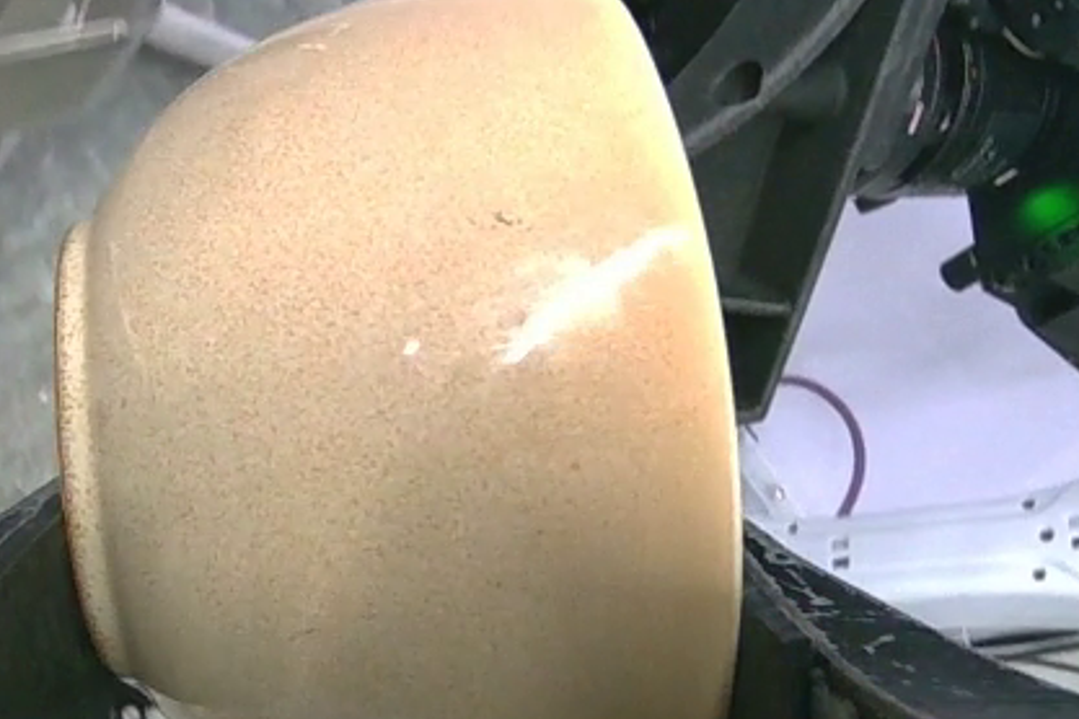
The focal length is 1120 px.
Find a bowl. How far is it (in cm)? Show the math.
Location: (394, 407)
Edge pixels: (62, 449), (729, 391)
Size in pixels = sqrt((729 - 62)^2 + (449 - 391)^2) = 670 px
True size ≈ 6.3 cm
Distance from the camera = focal length * true size / size in pixels = 1120 * 6.3 / 670 = 10.5 cm
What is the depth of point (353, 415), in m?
0.10
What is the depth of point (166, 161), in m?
0.11
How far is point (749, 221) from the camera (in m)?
0.21
